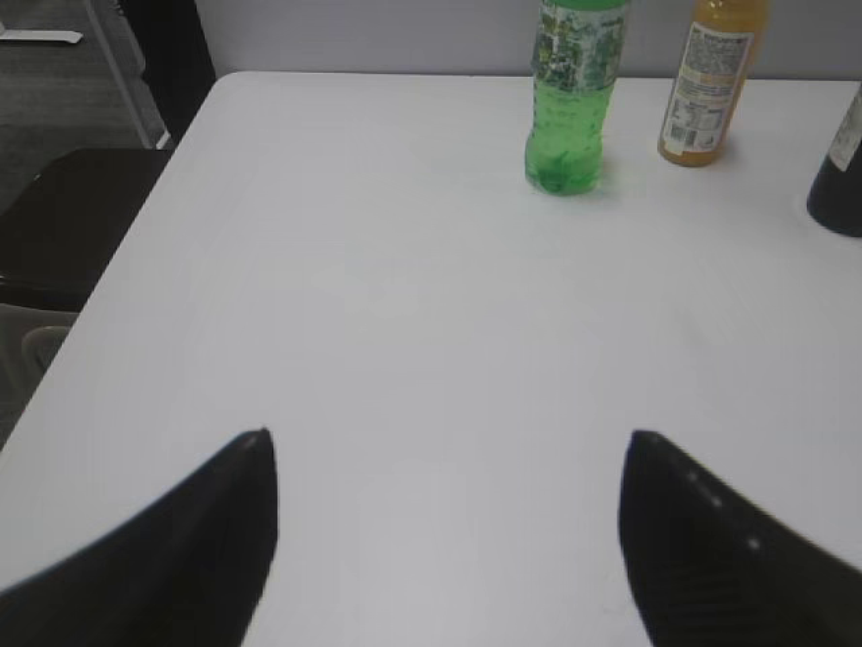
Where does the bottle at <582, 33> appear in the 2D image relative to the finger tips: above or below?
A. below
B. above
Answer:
B.
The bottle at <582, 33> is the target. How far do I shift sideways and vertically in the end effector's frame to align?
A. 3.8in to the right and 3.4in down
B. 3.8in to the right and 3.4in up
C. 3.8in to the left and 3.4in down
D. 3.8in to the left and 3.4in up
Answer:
B.
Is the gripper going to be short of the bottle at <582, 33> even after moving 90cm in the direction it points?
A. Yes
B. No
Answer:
B.
